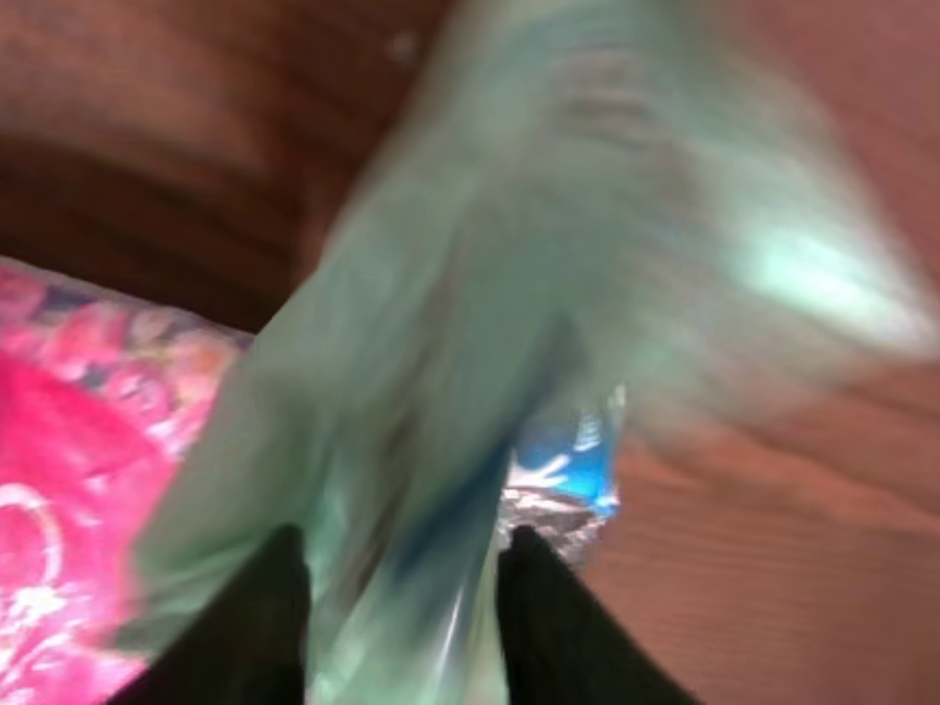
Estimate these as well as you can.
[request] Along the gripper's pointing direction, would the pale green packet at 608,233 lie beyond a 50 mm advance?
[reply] yes
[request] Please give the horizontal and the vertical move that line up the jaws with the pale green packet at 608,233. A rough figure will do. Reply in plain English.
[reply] Just 60 mm right and 5 mm up.
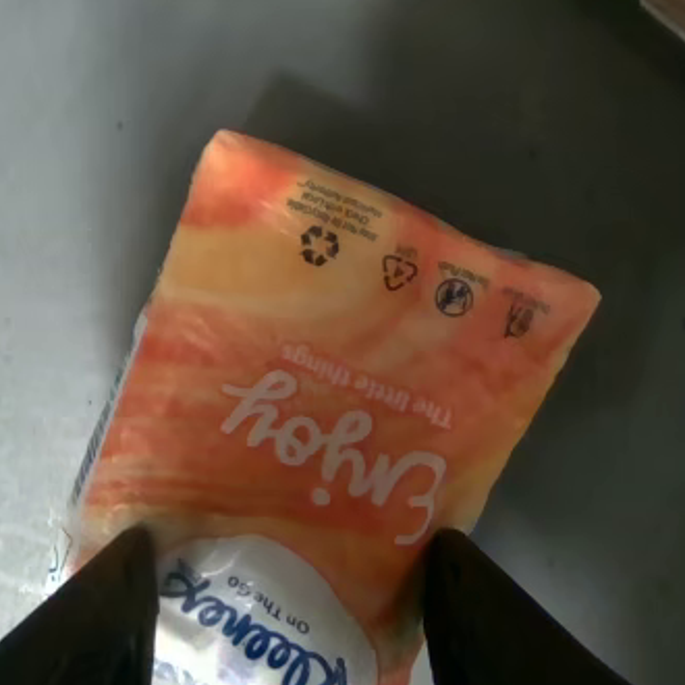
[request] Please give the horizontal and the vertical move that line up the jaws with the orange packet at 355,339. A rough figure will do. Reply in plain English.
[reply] Just 9 mm right and 35 mm up.
